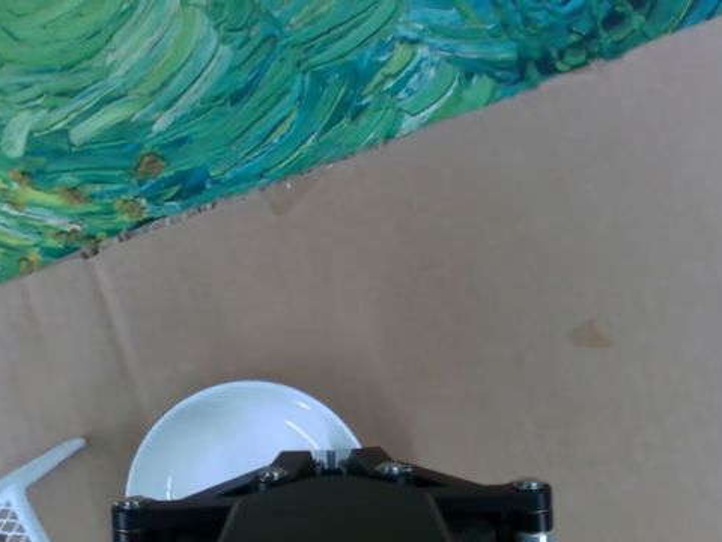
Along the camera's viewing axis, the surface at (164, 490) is 11in out.
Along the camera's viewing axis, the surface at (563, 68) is 12in out.
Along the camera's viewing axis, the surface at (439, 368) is 11in out.
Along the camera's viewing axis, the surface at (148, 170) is 12in out.
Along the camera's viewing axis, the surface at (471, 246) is 11in out.
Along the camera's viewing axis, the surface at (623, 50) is 12in out.
